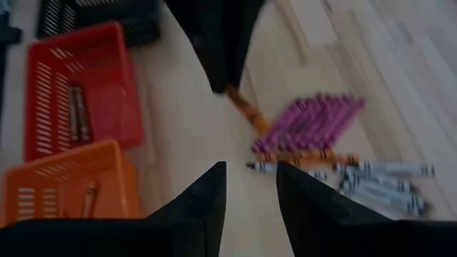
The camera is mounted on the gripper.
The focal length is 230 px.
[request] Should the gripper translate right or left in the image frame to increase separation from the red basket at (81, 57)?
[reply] right
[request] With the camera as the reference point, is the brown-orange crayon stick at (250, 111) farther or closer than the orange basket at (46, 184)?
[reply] closer
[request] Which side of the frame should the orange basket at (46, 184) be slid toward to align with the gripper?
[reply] right
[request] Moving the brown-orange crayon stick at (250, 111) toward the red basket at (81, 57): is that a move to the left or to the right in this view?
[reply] left
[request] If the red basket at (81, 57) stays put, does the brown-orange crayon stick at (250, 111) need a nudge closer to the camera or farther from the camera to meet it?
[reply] farther
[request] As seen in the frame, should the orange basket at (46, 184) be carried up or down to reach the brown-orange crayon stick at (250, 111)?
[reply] up
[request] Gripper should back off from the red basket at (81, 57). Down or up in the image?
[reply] down
